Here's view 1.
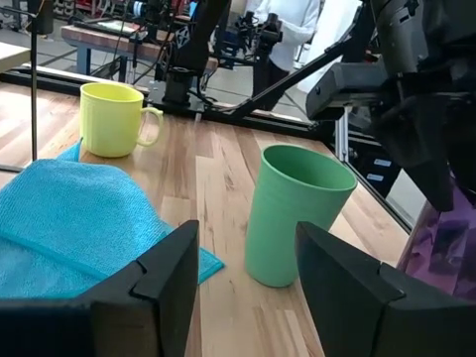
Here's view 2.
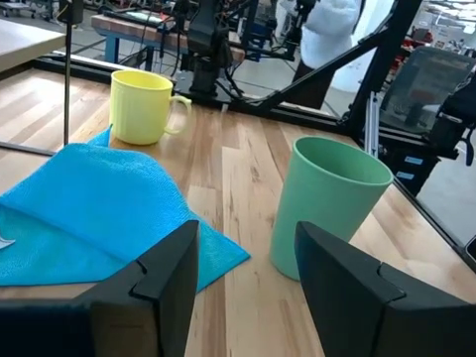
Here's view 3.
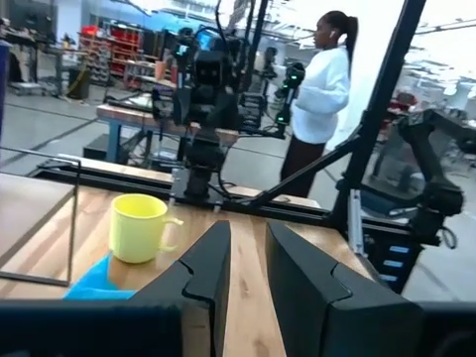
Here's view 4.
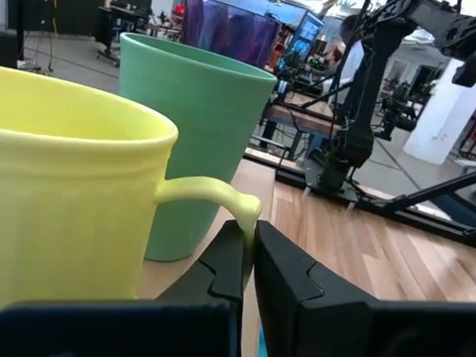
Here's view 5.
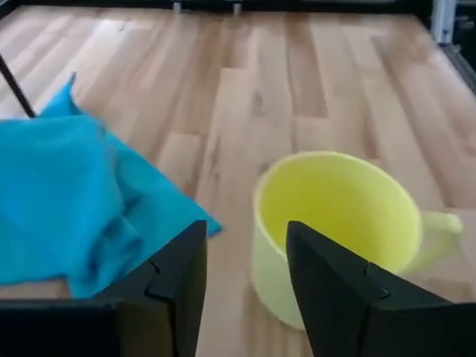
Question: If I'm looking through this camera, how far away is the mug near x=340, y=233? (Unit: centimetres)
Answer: Close to 21.4cm.

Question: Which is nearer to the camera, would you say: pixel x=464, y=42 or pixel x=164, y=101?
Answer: Pixel x=164, y=101 is the nearer one.

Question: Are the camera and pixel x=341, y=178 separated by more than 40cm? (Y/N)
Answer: N

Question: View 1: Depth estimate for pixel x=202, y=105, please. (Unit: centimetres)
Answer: It's about 73.9cm away.

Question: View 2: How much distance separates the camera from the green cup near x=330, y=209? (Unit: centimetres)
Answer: It's roughly 25.5cm from the lens.

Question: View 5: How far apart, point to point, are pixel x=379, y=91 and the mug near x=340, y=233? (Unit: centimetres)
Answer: Somewhere around 27.6cm.

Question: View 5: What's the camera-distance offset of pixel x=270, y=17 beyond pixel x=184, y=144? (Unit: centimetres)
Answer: 23.0cm more distance.

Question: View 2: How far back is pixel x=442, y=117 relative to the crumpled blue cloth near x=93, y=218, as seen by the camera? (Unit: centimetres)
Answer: That's about 51.6cm.

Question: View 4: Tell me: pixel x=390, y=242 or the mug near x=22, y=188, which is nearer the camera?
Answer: The mug near x=22, y=188 sits closer.

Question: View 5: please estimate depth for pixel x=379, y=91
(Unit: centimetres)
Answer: The depth is 41.8cm.

